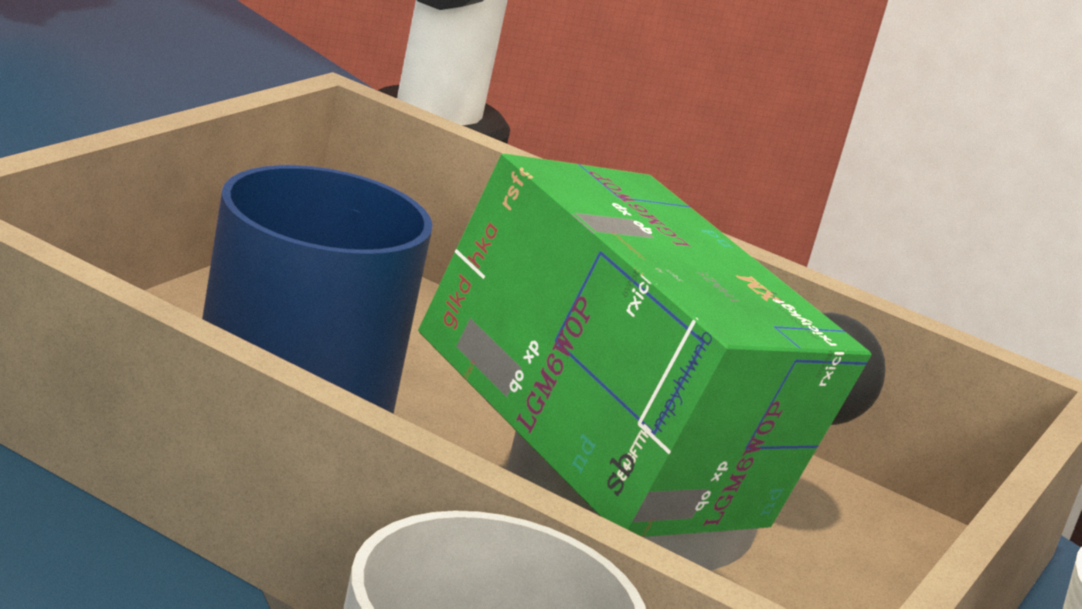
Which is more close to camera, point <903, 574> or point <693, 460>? point <693, 460>
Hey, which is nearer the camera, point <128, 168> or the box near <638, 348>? the box near <638, 348>
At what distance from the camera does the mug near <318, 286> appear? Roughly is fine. ~62 cm
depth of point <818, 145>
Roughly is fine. ~304 cm
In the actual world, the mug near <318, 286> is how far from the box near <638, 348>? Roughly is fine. ~13 cm
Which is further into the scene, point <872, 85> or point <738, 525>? point <872, 85>
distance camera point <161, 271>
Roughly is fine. ~76 cm
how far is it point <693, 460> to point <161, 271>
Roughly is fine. ~30 cm
